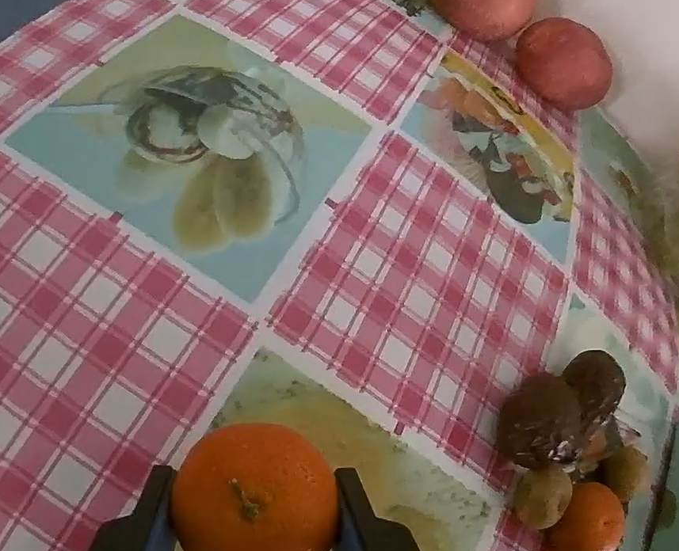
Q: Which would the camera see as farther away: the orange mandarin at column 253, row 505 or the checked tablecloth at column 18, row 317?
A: The checked tablecloth
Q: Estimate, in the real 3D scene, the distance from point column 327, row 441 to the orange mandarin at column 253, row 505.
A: Approx. 68 millimetres
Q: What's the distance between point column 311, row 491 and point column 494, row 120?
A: Approx. 248 millimetres
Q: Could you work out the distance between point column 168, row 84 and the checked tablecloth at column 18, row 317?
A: Approx. 116 millimetres
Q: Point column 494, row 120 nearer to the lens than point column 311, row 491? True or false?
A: False
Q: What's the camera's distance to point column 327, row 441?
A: Approx. 151 millimetres
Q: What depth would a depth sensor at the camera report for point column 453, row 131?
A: Approx. 248 millimetres
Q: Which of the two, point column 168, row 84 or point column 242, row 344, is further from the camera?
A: Point column 168, row 84
